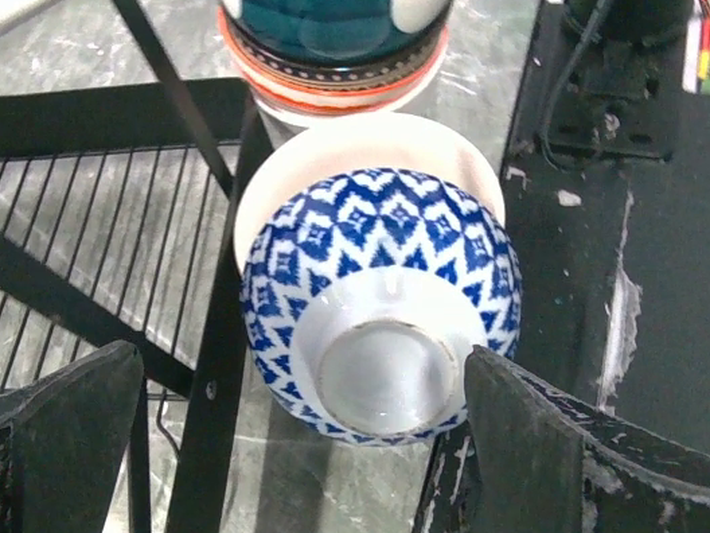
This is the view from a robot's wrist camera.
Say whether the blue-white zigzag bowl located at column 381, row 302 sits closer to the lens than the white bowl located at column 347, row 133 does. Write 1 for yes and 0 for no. 1
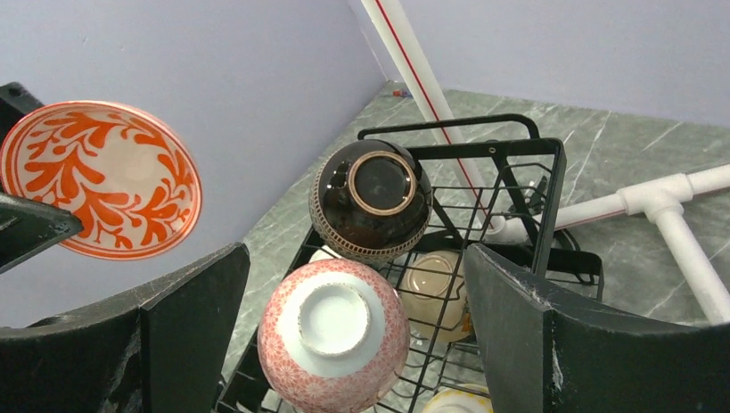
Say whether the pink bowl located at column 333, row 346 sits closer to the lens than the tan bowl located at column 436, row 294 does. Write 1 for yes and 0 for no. 1
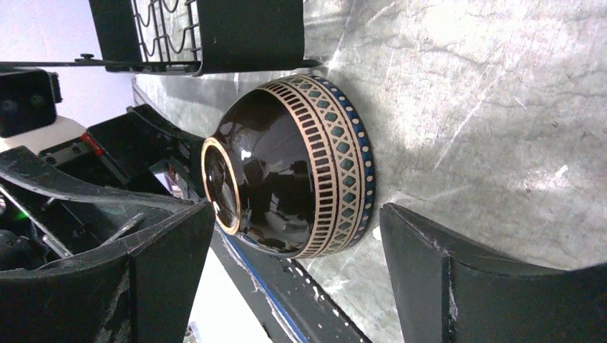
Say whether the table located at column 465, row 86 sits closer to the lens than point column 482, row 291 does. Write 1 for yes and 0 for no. 0
